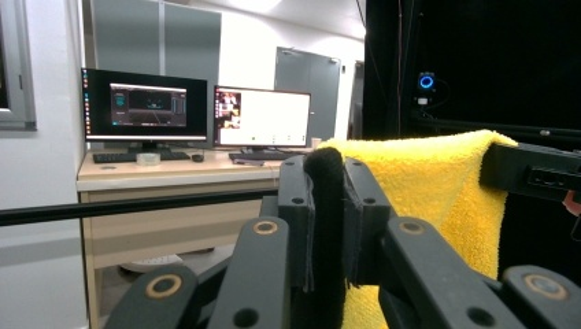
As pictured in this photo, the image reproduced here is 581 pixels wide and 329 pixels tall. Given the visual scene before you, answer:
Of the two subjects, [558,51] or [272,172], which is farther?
[272,172]

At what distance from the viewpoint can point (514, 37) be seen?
1.15 metres

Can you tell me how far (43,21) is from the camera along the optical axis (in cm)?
98.9

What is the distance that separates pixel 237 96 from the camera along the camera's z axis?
1758 millimetres

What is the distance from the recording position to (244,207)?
1559mm

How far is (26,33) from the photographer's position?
97.3 centimetres

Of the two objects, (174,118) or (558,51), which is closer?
(558,51)

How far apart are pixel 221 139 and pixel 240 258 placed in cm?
177.0

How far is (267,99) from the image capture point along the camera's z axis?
6.001 feet

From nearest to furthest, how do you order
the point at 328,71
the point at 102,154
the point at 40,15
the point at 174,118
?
the point at 40,15 → the point at 102,154 → the point at 174,118 → the point at 328,71

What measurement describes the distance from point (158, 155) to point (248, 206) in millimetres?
510

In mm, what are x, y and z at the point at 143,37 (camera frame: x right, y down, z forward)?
(-847, -728, 1694)

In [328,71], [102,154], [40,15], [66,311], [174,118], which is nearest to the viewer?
[40,15]

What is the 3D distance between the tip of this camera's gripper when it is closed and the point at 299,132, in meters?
1.86

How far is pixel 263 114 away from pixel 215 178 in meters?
0.61

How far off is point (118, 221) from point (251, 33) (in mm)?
4145

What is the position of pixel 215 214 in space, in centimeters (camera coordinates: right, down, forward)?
(-37.5, 24.8, 148.3)

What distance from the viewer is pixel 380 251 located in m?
0.08

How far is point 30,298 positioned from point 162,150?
0.85 metres

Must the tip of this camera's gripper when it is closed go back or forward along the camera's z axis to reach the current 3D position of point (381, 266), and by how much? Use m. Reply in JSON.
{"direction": "back", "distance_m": 0.038}

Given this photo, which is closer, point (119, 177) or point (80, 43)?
point (119, 177)

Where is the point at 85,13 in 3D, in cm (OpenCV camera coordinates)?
(-112.7, -83.3, 161.8)

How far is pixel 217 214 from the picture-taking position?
1.49m

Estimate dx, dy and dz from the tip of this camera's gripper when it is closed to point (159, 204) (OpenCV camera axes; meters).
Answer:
(-0.450, 0.127, 0.882)

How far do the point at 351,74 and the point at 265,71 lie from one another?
1.99 metres

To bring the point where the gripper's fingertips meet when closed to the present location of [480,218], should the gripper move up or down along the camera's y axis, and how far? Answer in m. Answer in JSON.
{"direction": "down", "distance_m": 0.024}

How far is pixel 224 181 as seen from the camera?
1430 mm
